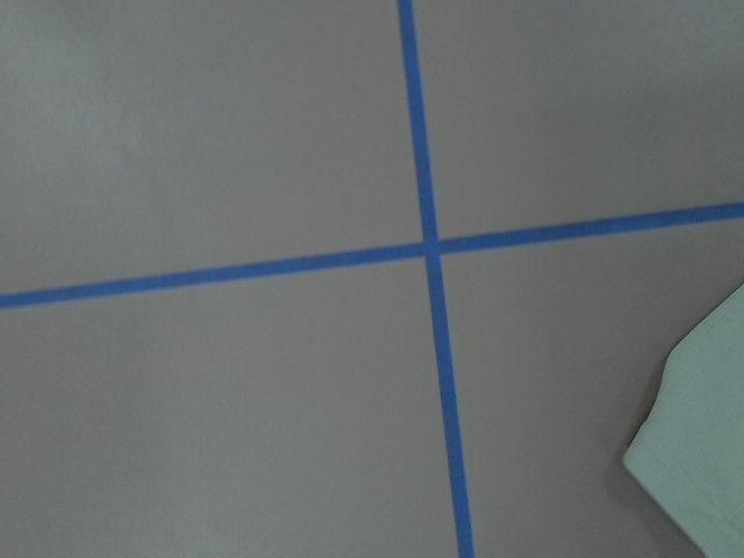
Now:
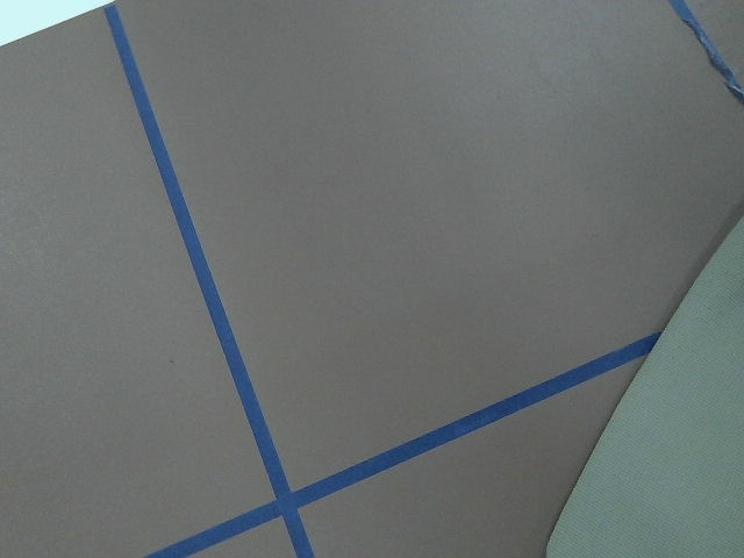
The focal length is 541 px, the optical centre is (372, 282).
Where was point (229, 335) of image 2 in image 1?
[415, 78]
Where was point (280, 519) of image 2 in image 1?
[423, 258]
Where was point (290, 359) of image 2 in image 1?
[469, 117]
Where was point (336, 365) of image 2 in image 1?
[513, 134]
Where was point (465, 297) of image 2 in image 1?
[664, 101]
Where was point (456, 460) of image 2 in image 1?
[604, 254]
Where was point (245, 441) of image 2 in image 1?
[407, 181]
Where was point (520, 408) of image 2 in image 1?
[683, 223]
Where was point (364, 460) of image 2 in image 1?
[515, 229]
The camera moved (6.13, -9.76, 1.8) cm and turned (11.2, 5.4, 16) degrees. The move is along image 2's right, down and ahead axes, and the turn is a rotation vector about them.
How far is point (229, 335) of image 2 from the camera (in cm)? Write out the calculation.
In image 1: (415, 78)
Lens distortion: small
Without the rotation = (415, 78) rotated by (-11.2, -5.4, -16) degrees = (323, 194)
Disparity in y = 194 - 335 = -141 px
Pixels from centre = 194 - 282 = -88 px
Depth = (focal length * move down - pixels from centre * move ahead) / disparity = (541 * (-9.76) - (-88) * 1.8) / (-141) = (-5280.16 - (-158.4)) / (-141) = -5121.76 / (-141) = 36.3 cm
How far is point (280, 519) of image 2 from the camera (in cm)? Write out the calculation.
In image 1: (423, 258)
Lens distortion: small
Without the rotation = (423, 258) rotated by (-11.2, -5.4, -16) degrees = (379, 357)
Disparity in y = 357 - 519 = -162 px
Pixels from centre = 357 - 282 = 75 px
Depth = (focal length * move down - pixels from centre * move ahead) / disparity = (541 * (-9.76) - 75 * 1.8) / (-162) = (-5280.16 - 135) / (-162) = -5415.16 / (-162) = 33.4 cm
